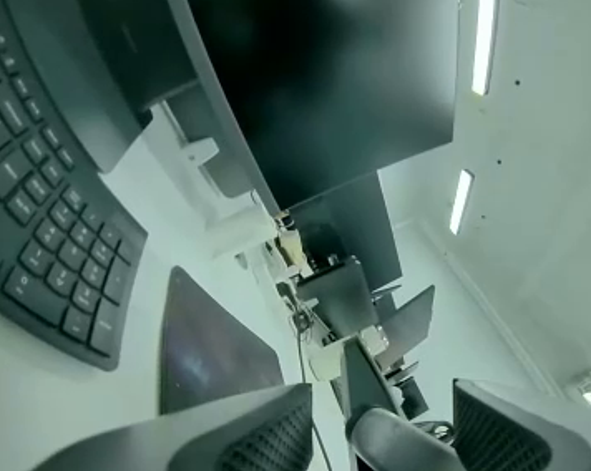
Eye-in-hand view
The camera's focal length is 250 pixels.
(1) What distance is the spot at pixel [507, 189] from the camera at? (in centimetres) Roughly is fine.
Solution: Somewhere near 251 cm.
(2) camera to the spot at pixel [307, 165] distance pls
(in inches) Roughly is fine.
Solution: The spot at pixel [307, 165] sits about 13 in away.
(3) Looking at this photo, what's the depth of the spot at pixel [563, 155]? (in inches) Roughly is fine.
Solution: It's 61 in away.
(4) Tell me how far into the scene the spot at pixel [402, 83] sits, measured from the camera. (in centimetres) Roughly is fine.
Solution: Depth: 28 cm.
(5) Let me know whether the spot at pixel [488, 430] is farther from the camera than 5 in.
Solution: no
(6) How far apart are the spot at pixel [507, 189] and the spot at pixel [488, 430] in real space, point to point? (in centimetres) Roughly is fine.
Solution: They're about 368 cm apart.
